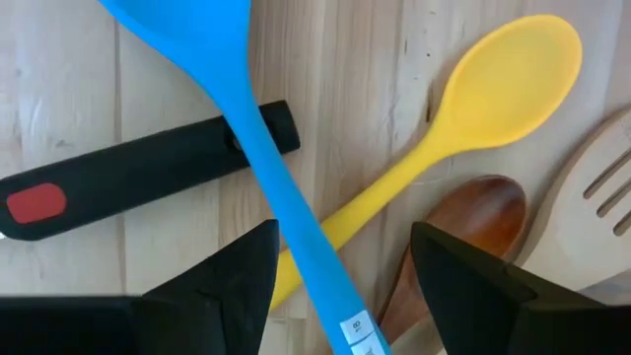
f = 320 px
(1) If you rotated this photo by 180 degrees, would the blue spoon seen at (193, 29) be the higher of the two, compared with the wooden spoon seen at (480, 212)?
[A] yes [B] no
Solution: [B]
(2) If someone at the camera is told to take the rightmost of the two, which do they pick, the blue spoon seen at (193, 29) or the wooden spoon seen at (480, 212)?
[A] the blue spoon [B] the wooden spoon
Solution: [B]
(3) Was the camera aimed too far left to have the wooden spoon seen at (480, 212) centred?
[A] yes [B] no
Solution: [A]
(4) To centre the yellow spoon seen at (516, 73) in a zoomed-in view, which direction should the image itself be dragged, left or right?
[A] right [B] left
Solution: [B]
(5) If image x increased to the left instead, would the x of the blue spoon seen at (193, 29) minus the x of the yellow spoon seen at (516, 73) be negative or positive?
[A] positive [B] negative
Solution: [A]
